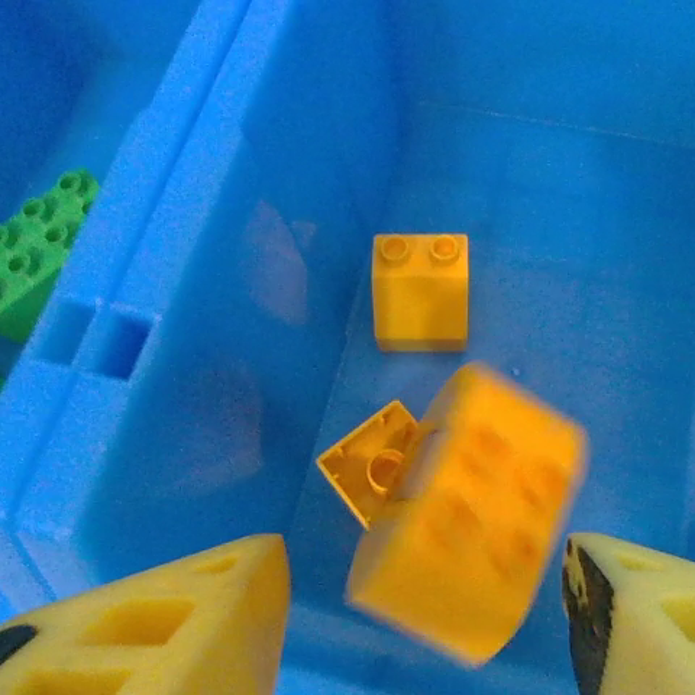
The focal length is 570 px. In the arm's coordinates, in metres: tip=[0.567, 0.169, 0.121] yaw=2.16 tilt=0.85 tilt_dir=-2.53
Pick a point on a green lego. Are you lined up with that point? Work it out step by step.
Green lego: at (9, 274)
Spot straight below the gripper: (427, 567)
Error right in the image: about -0.148 m
Error up in the image: about 0.099 m
Image right, in the arm's axes = (cos(yaw), sin(yaw)) = (cos(2.16), sin(2.16)) = (-0.556, 0.831)
Image up, in the arm's axes = (-sin(yaw), cos(yaw)) = (-0.831, -0.556)
Move = error right * image right + error up * image up = -0.148 * (-0.556, 0.831) + 0.099 * (-0.831, -0.556) = (0.000, -0.178) m
Goal = tip + move = (0.567, 0.169) + (0.000, -0.178) = (0.567, -0.009) m
Distance to move = sqrt(0.000^2 + (-0.178)^2) = 0.178 m
Lined up (within 0.02 m)? 0.178 >= 0.02, so no
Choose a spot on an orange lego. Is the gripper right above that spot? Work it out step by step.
Orange lego: at (417, 268)
Spot straight below the gripper: (427, 567)
Error right in the image: about -0.002 m
Error up in the image: about 0.092 m
Image right, in the arm's axes = (cos(yaw), sin(yaw)) = (cos(2.16), sin(2.16)) = (-0.556, 0.831)
Image up, in the arm's axes = (-sin(yaw), cos(yaw)) = (-0.831, -0.556)
Move = error right * image right + error up * image up = -0.002 * (-0.556, 0.831) + 0.092 * (-0.831, -0.556) = (-0.075, -0.053) m
Goal = tip + move = (0.567, 0.169) + (-0.075, -0.053) = (0.492, 0.116) m
Distance to move = sqrt((-0.075)^2 + (-0.053)^2) = 0.092 m
Lined up (within 0.02 m)? 0.092 >= 0.02, so no
